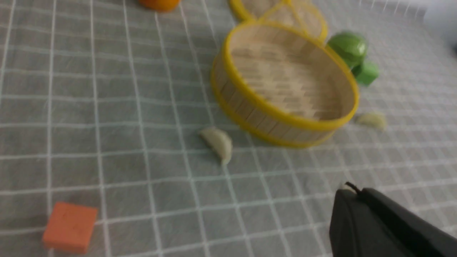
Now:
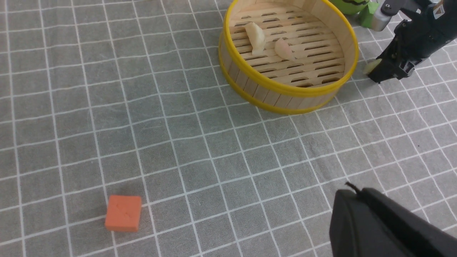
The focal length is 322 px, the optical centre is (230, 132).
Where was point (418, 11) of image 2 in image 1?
moved
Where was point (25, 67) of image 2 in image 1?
out of view
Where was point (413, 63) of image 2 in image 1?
moved
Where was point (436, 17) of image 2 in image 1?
moved
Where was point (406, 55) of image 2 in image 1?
moved
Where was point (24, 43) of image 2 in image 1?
out of view
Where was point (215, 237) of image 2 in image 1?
out of view
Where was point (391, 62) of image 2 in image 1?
moved
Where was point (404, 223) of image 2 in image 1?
on the gripper
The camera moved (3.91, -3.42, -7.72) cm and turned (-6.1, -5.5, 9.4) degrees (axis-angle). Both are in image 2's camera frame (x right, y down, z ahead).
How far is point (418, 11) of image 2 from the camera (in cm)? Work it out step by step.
Match in image 1: it moved, so can't triangulate
Estimated depth ≈ 49.6 cm
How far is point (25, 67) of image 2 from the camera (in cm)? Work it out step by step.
Match in image 1: out of view, so can't triangulate
Estimated depth ≈ 47.0 cm
